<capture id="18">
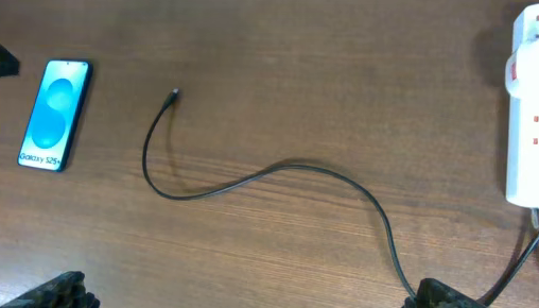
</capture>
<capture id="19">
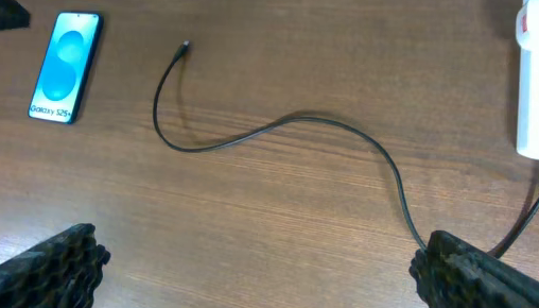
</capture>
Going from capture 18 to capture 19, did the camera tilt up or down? Down
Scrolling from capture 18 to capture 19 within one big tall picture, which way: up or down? Down
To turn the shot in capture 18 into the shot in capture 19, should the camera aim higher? No
